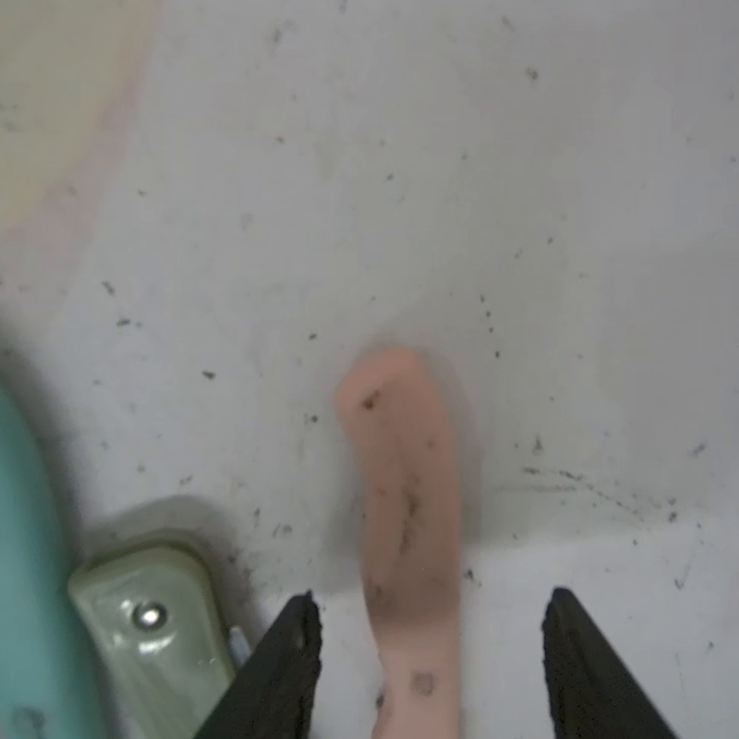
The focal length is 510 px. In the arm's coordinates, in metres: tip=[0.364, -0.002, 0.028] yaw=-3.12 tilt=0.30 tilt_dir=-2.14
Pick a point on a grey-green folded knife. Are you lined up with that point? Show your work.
Grey-green folded knife: pixel (151, 621)
Spot straight below the gripper: (424, 617)
Error right in the picture ≈ -0.049 m
Error up in the picture ≈ 0.004 m
Picture right, in the arm's axes = (cos(yaw), sin(yaw)) = (cos(-3.12), sin(-3.12)) = (-1.000, -0.022)
Picture up, in the arm's axes = (-sin(yaw), cos(yaw)) = (0.022, -1.000)
Move = error right × picture right + error up × picture up = -0.049 × (-1.000, -0.022) + 0.004 × (0.022, -1.000) = (0.049, -0.003) m
Goal = tip + move = (0.364, -0.002) + (0.049, -0.003) = (0.413, -0.005) m
Length of the move = √(0.049² + (-0.003)²) = 0.049 m
Lined up (within 0.02 m)? 0.049 ≥ 0.02, so no
